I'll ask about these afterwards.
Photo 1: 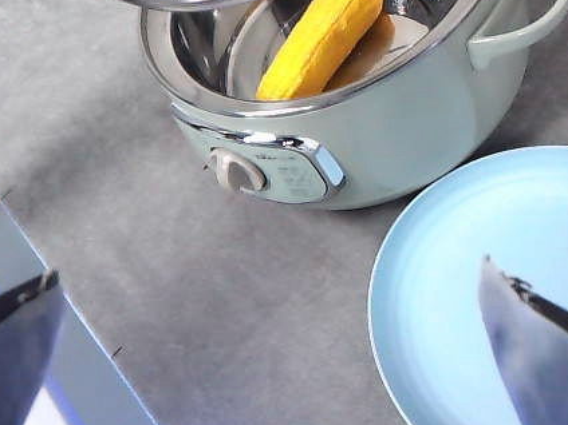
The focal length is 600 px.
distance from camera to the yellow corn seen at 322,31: 15.8 inches
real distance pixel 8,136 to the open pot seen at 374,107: 17.4 inches
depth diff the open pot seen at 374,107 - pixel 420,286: -2.6 inches
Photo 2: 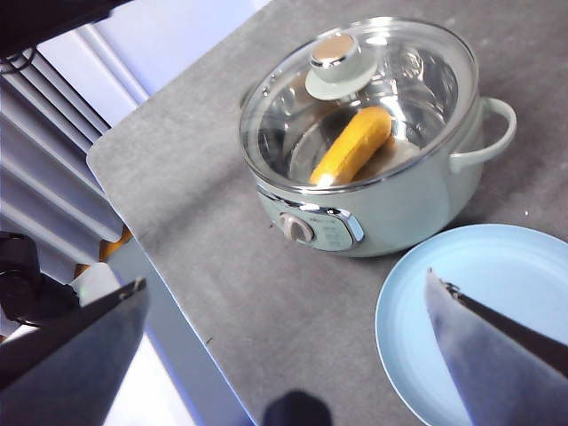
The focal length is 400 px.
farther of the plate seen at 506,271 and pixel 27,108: Pixel 27,108
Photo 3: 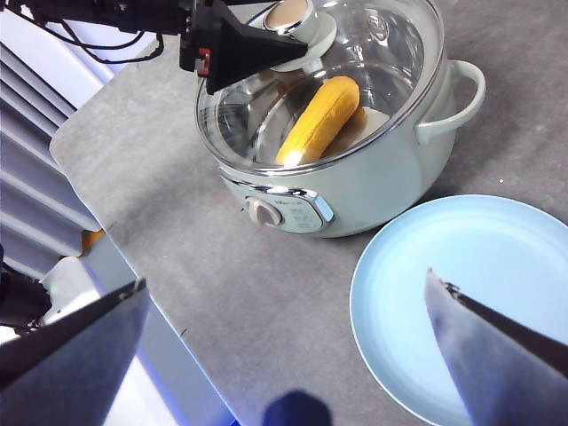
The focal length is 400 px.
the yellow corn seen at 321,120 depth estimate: 16.1 inches
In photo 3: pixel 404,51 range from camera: 15.4 inches
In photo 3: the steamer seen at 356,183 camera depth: 13.1 inches
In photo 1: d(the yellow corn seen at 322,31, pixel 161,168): 7.6 inches
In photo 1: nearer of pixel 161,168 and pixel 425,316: Pixel 425,316
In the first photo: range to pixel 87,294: 19.0 inches
